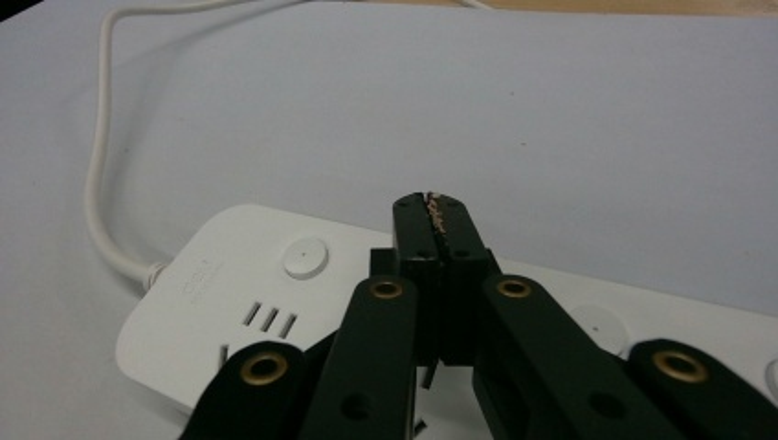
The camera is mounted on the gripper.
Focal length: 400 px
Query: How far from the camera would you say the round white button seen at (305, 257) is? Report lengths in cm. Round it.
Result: 13 cm, roughly.
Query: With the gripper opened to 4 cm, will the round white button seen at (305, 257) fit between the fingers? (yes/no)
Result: yes
